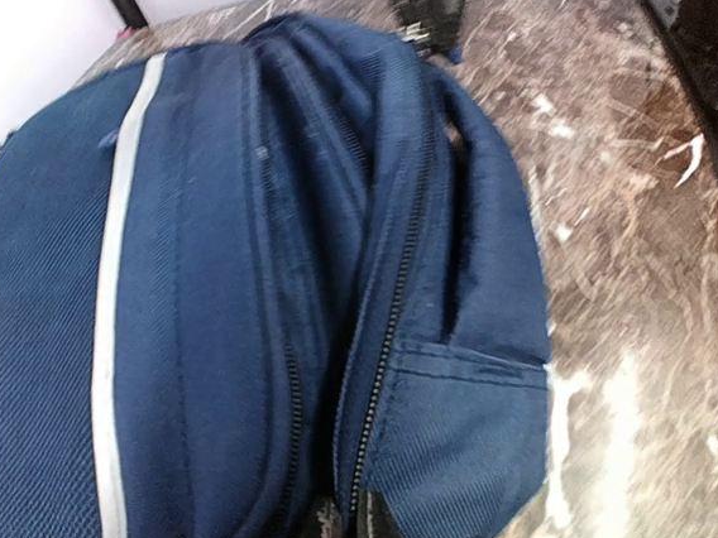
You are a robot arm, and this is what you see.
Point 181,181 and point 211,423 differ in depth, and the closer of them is point 211,423.
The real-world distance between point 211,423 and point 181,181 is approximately 7.4 cm.
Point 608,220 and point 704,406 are 10.2 cm apart.
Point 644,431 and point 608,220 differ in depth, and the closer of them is point 644,431.
